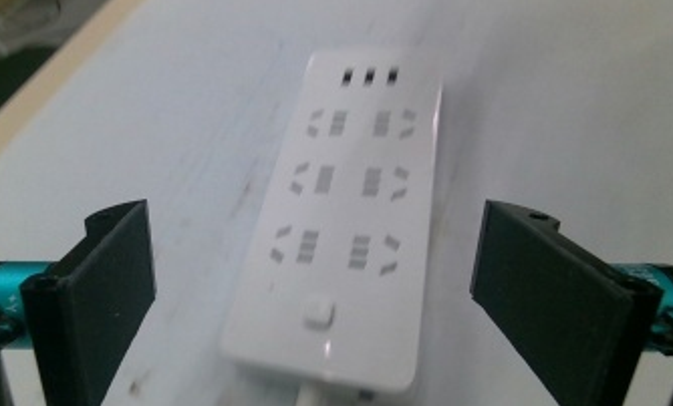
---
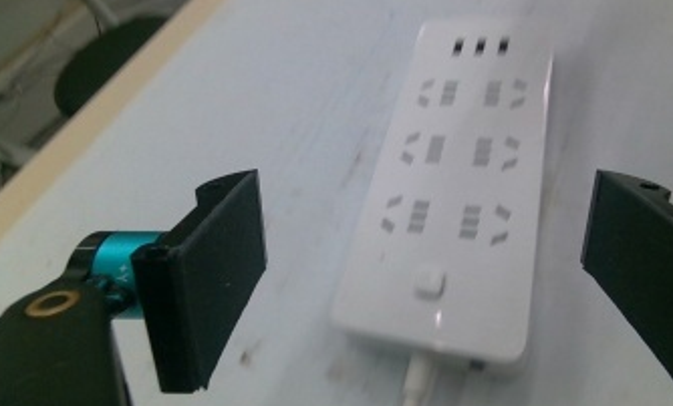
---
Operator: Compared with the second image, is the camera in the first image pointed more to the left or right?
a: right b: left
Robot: a: right
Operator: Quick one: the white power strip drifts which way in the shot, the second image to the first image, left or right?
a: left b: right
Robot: a: left
